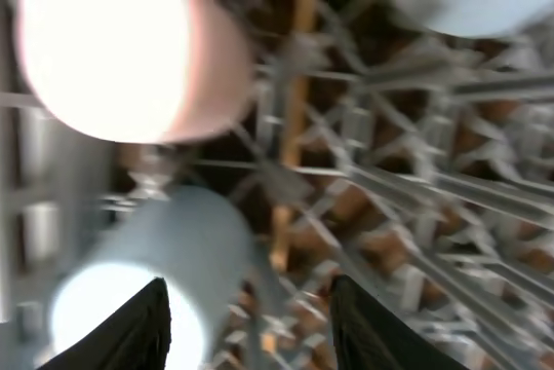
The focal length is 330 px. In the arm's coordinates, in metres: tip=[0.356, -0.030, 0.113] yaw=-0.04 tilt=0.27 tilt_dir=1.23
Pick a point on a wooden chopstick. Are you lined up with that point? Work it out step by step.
Wooden chopstick: pixel (292, 135)
Spot straight below the gripper: (231, 228)
Gap right in the image ≈ 0.037 m
Gap up in the image ≈ 0.046 m
Image right, in the arm's axes = (cos(yaw), sin(yaw)) = (cos(-0.04), sin(-0.04)) = (0.999, -0.040)
Image up, in the arm's axes = (-sin(yaw), cos(yaw)) = (0.040, 0.999)
Move = gap right × image right + gap up × image up = 0.037 × (0.999, -0.040) + 0.046 × (0.040, 0.999) = (0.039, 0.044) m
New position = tip + move = (0.356, -0.030) + (0.039, 0.044) = (0.395, 0.014) m
Distance to move = √(0.039² + 0.044²) = 0.059 m
Lined up (within 0.02 m)? 0.059 ≥ 0.02, so no
